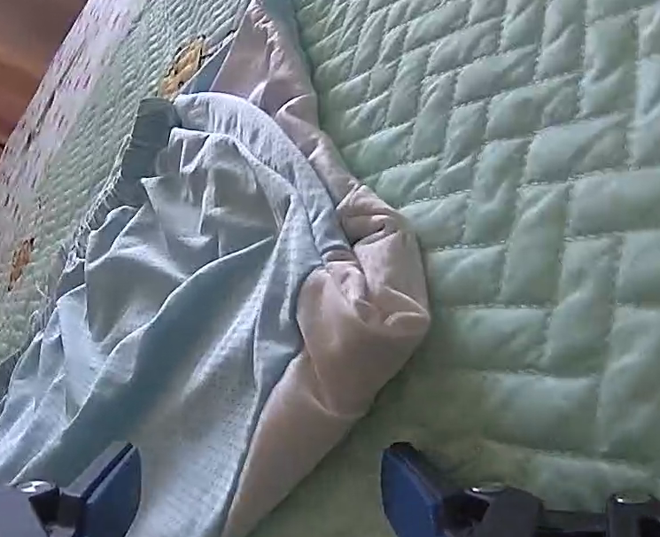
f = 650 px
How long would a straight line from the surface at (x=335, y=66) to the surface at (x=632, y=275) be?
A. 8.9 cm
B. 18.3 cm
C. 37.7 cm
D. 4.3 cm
B. 18.3 cm
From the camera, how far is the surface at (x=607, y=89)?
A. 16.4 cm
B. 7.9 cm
A. 16.4 cm
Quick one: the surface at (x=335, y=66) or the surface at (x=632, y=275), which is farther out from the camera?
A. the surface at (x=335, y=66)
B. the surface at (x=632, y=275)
A. the surface at (x=335, y=66)
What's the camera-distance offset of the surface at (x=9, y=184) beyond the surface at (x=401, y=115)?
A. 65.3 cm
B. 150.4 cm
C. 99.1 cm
C. 99.1 cm
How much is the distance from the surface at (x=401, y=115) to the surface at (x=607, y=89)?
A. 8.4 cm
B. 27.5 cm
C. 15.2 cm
A. 8.4 cm
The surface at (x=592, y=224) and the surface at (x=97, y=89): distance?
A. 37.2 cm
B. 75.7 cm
B. 75.7 cm
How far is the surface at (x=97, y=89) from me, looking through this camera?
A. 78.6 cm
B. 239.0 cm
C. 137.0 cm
A. 78.6 cm
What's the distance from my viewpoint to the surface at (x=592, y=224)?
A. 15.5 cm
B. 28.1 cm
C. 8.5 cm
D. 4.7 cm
A. 15.5 cm
